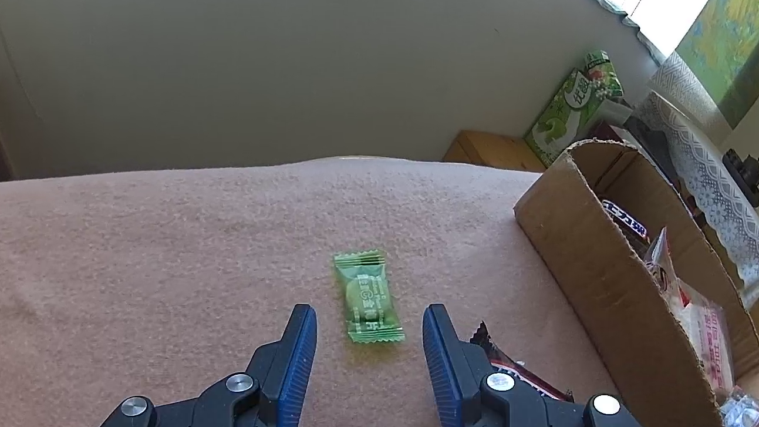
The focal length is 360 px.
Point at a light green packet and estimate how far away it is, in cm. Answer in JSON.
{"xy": [371, 317], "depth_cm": 15.4}
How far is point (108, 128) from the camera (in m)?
0.481
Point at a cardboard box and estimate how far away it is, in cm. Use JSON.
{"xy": [648, 357], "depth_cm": 14.5}
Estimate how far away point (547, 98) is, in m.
0.779
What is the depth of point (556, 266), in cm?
20.5
